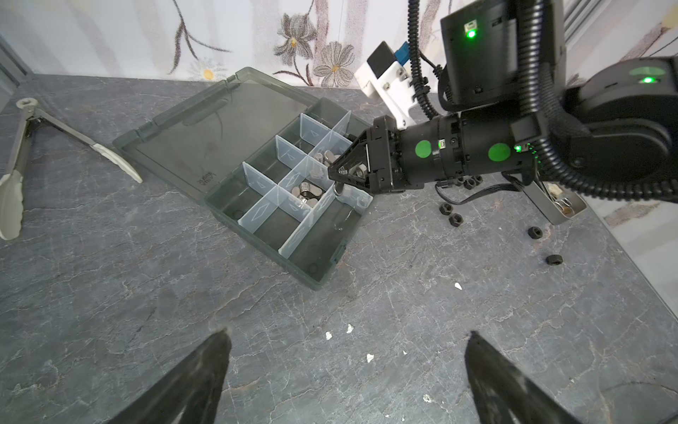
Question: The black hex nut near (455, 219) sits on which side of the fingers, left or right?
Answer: The black hex nut near (455, 219)? right.

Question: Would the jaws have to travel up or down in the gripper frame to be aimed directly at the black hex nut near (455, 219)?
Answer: Move down.

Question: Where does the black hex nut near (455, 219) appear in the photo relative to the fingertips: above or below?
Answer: The black hex nut near (455, 219) appears above the fingertips in the photo.

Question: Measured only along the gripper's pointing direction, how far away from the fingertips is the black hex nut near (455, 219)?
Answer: Still 32cm.

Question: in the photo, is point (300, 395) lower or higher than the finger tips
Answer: In the photo, point (300, 395) appears lower than the finger tips.

